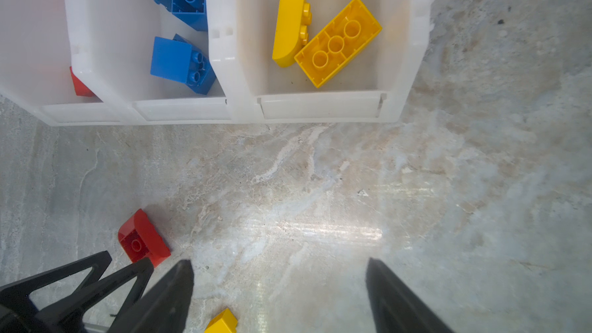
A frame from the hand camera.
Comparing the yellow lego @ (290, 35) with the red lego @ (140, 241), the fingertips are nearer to the yellow lego.
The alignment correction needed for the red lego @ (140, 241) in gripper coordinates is 16.5 cm left and 11.6 cm down.
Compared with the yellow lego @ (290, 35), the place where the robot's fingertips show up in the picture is lower.
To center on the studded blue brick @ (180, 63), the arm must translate left.
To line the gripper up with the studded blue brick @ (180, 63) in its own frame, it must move 6.0 cm up.
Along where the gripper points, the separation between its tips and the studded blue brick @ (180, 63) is 14.4 cm.
